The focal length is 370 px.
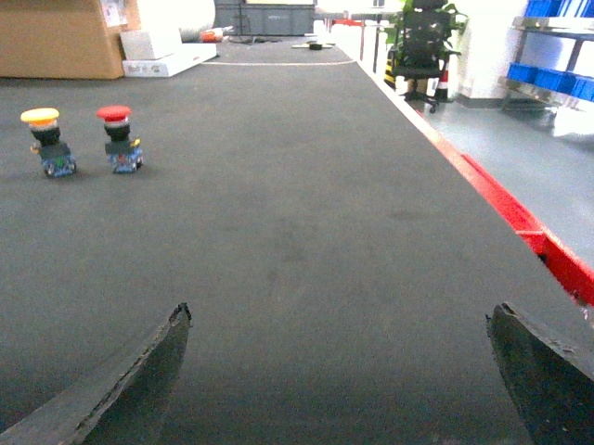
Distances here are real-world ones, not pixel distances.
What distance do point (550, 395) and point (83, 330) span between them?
0.277m

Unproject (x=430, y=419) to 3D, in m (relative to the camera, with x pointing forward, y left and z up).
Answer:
(0.217, -0.074, -0.111)

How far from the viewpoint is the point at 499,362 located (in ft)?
0.309

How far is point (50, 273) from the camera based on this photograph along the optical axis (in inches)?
12.16

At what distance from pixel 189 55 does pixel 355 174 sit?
3.442 ft

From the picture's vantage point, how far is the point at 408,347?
0.821ft

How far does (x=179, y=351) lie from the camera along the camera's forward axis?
0.092 m

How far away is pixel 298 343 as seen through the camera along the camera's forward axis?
25.1 centimetres

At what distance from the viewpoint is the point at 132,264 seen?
318 mm

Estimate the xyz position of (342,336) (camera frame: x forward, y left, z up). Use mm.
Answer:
(257, -27, -73)

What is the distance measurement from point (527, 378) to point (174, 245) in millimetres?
309

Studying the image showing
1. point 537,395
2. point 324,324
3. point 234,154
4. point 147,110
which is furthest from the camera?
point 147,110

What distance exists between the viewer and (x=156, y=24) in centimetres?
140.8

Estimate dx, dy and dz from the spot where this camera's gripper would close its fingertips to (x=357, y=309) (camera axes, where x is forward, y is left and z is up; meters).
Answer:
(0.175, -0.031, -0.035)

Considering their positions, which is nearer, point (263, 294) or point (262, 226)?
point (263, 294)

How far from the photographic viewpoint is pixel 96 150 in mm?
549

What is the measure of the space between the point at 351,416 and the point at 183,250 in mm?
201

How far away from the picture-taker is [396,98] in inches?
35.36

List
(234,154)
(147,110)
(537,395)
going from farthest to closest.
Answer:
1. (147,110)
2. (234,154)
3. (537,395)

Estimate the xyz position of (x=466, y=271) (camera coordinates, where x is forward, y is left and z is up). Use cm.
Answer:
(31.4, -13.8, -3.4)

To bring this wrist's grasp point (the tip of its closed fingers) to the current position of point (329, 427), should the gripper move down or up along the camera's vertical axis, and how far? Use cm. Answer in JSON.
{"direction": "down", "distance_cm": 9.1}

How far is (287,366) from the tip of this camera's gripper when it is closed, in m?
0.154

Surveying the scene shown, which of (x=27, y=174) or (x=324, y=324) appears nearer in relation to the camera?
(x=324, y=324)

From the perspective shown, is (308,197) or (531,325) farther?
(308,197)

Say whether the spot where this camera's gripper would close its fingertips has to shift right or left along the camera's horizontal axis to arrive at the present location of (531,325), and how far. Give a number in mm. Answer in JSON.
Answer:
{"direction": "right", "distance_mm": 46}

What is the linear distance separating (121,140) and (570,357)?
1.637 feet

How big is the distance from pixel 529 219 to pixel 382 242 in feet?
0.555
